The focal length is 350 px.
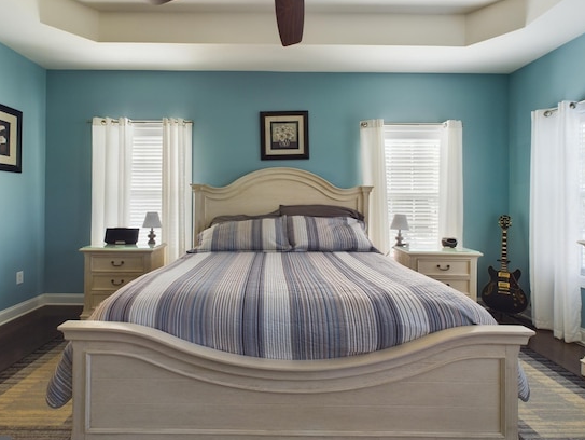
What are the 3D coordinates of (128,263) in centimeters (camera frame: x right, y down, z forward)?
(-148, 39, 307)

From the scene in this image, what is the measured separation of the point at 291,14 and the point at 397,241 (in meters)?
2.37

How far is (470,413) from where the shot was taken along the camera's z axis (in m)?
1.43

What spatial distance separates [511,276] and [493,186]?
1.02 meters

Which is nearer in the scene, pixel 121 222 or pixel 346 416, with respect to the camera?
pixel 346 416

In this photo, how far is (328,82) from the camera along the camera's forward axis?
363cm

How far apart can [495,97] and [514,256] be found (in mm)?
1660

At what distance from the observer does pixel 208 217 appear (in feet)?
11.3

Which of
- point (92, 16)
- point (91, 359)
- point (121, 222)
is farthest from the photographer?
point (121, 222)

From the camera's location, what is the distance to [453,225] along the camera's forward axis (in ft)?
11.8

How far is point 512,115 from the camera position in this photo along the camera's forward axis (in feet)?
12.1

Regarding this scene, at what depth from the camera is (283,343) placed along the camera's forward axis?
1.41 meters

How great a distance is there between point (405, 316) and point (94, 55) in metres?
3.43

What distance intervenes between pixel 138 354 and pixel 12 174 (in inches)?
111

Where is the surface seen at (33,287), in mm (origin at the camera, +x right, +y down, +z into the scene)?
(-2630, 682, 3410)

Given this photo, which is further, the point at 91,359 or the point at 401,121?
the point at 401,121

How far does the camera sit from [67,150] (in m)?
3.50

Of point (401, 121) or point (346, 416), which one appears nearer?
point (346, 416)

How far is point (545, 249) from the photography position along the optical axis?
319cm

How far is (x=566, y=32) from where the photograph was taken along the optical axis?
2.84 meters

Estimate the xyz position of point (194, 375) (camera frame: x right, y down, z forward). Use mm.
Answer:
(-387, 609, 1370)

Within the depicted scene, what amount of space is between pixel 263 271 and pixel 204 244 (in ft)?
3.51

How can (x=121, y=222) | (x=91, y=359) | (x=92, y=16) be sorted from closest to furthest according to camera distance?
(x=91, y=359)
(x=92, y=16)
(x=121, y=222)
